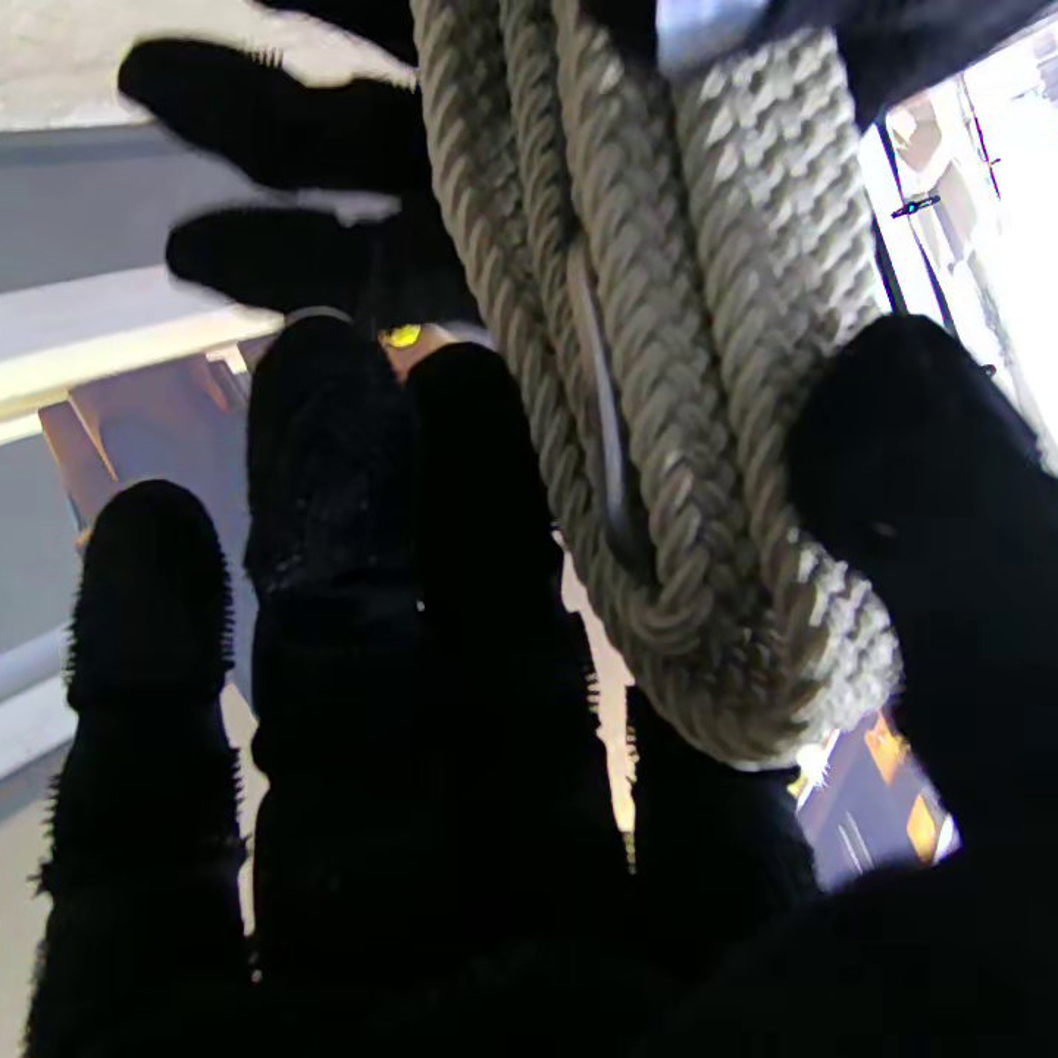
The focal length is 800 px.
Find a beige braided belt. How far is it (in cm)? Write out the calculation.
Pixel: (654, 203)
Edge pixels: (632, 66), (733, 763)
Span in the image = √((733 - 632)² + (763 - 66)²) = 704 px
Physical span ≈ 8.0 cm
Depth = focal length · physical span / span in the image = 800 · 8.0 / 704 = 9.1 cm
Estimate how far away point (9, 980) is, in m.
0.311
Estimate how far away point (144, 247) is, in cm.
43.8
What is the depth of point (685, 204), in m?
0.088
